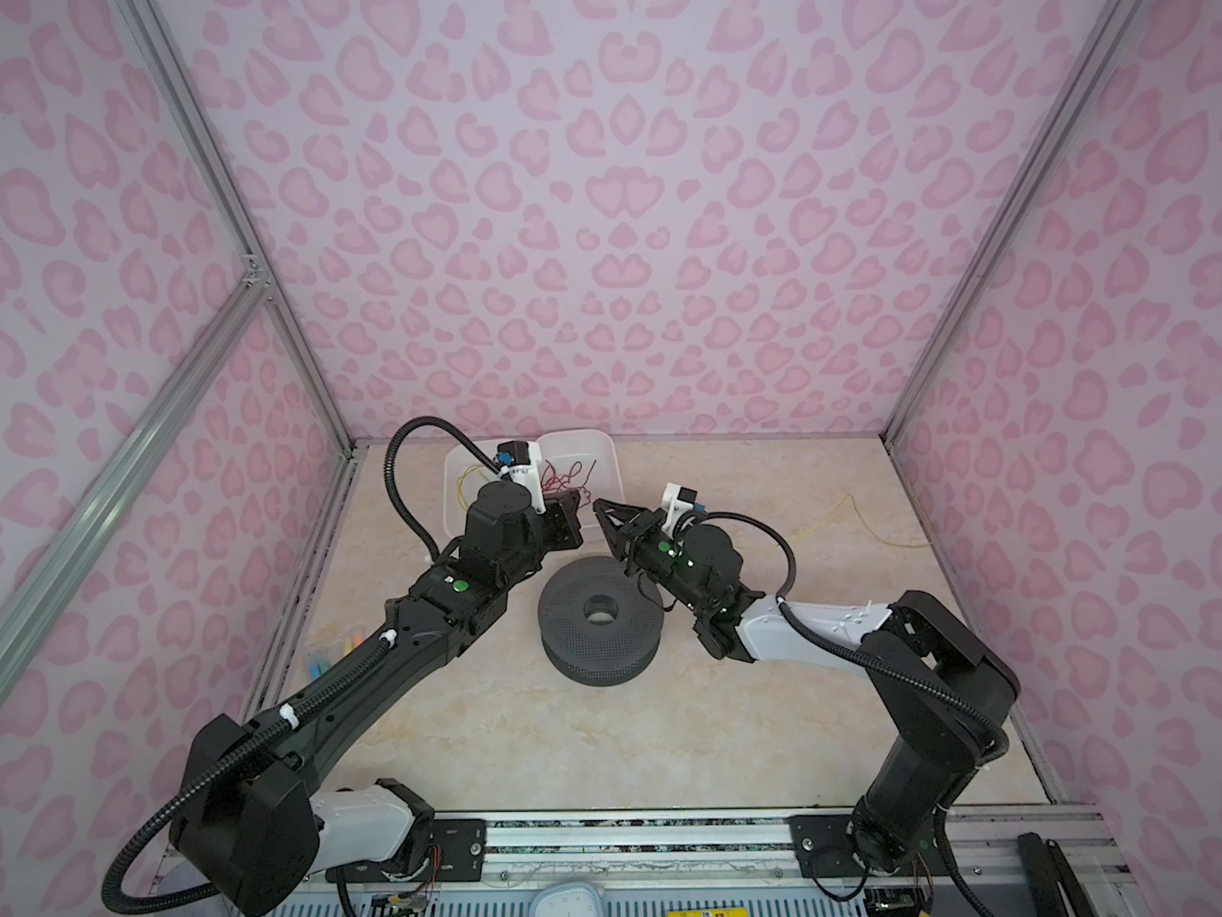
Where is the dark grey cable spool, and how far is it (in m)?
(610, 645), 0.863 m
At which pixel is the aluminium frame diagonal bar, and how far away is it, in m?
(105, 502), 0.628 m
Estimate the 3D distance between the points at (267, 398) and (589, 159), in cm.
66.7
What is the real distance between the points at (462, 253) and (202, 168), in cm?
37.1
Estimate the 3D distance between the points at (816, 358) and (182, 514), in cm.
110.0
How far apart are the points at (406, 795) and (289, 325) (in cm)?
80.1
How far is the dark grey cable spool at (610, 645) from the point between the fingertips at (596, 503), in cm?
21.9
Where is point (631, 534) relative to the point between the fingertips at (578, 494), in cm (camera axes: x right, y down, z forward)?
6.8, 5.1, -5.7
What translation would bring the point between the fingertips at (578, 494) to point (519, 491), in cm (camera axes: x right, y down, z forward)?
-5.9, -0.4, -18.1
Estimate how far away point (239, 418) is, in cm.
92.5
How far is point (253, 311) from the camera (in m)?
0.89
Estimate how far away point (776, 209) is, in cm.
90.8
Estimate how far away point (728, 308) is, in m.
1.04
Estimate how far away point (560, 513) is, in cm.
68.3
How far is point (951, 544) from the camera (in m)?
1.09
